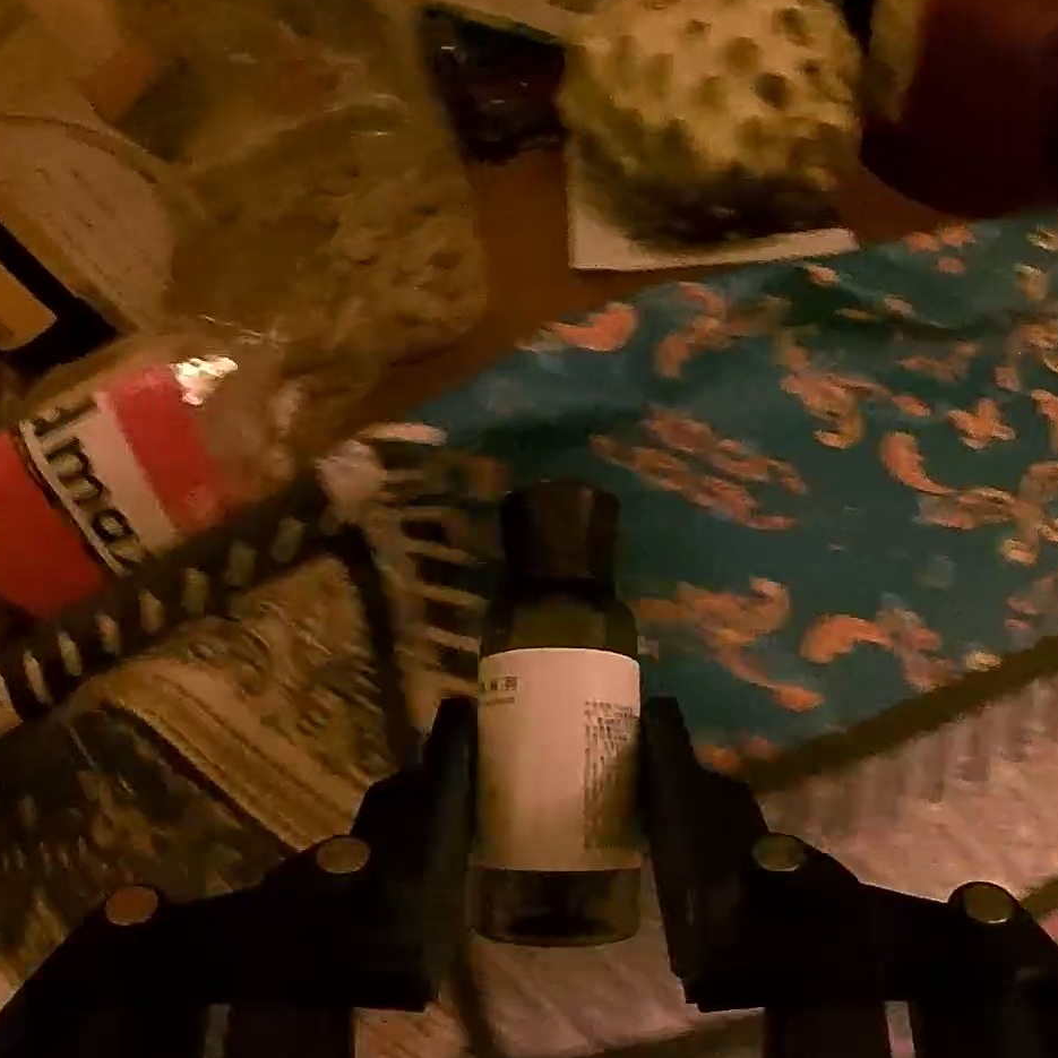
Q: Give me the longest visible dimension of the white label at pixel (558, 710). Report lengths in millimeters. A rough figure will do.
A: 34
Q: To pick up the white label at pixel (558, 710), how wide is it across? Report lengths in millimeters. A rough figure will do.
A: 24
